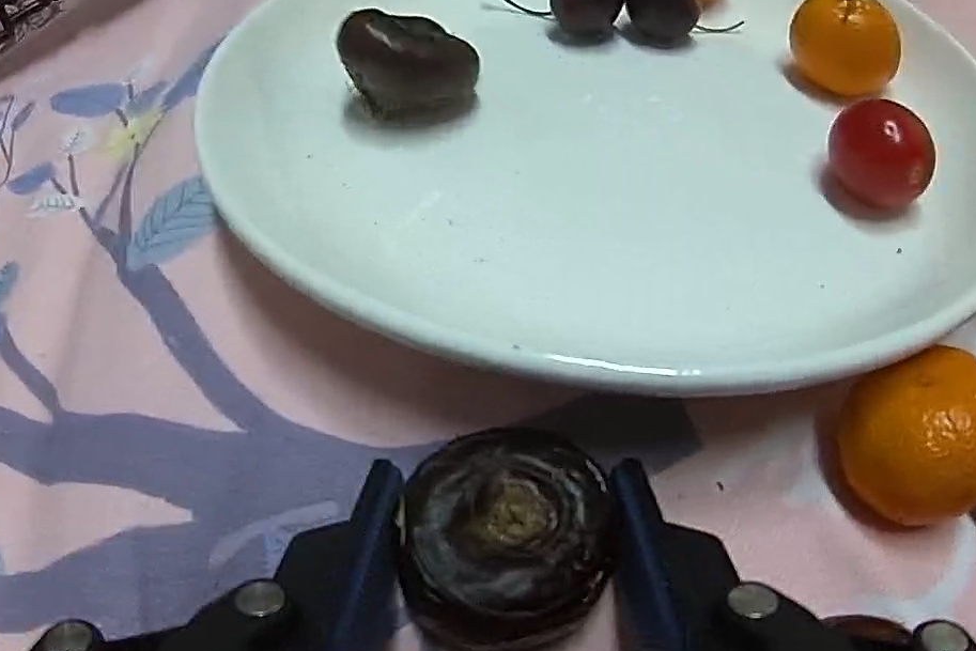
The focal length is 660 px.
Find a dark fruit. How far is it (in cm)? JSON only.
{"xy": [506, 551], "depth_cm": 10.1}
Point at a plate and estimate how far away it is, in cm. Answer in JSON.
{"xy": [610, 294], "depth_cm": 15.1}
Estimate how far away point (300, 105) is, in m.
0.197
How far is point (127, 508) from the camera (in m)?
0.125
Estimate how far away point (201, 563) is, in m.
0.118
